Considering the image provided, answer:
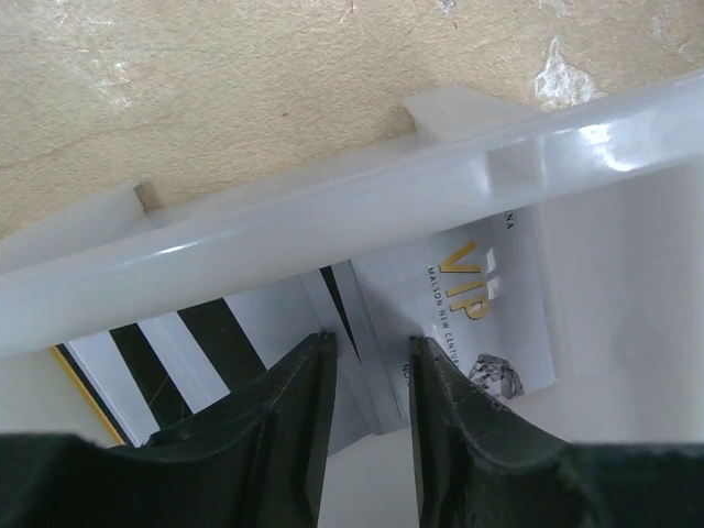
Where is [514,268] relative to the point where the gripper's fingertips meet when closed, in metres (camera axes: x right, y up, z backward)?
(0.046, 0.023, 0.000)

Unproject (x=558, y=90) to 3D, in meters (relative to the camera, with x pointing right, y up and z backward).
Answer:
(0.059, 0.050, -0.131)

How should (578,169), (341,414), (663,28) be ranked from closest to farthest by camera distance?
(578,169) → (663,28) → (341,414)

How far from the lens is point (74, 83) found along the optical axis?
0.133 meters

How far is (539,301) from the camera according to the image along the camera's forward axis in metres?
0.153

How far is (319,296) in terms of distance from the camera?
0.146 meters

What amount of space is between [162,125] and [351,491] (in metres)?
0.146

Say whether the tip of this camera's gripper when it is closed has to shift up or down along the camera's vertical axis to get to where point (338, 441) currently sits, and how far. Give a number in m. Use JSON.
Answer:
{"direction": "down", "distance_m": 0.040}

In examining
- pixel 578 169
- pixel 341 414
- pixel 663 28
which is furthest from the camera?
pixel 341 414

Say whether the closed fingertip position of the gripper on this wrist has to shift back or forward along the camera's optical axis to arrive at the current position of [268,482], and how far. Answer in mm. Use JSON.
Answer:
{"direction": "back", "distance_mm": 64}

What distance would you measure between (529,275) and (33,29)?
154 mm

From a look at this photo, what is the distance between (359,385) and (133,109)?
0.109m

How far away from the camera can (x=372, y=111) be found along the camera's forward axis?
5.30 inches

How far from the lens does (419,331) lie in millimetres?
158

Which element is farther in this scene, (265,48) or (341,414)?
(341,414)

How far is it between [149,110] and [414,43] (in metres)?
0.075

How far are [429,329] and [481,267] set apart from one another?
27 mm

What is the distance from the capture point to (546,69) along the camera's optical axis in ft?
0.423

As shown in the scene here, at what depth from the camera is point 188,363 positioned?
145mm

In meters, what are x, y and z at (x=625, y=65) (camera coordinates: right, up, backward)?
(0.078, 0.057, -0.128)

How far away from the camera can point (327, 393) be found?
0.146 meters

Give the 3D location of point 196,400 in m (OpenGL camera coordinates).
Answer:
(-0.046, -0.041, -0.145)

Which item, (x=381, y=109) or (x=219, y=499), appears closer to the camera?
(x=219, y=499)

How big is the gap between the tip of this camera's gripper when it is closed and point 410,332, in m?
0.017

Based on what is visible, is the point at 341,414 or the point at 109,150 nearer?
the point at 109,150

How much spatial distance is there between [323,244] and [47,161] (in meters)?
0.113

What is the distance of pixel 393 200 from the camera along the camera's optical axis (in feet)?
0.206
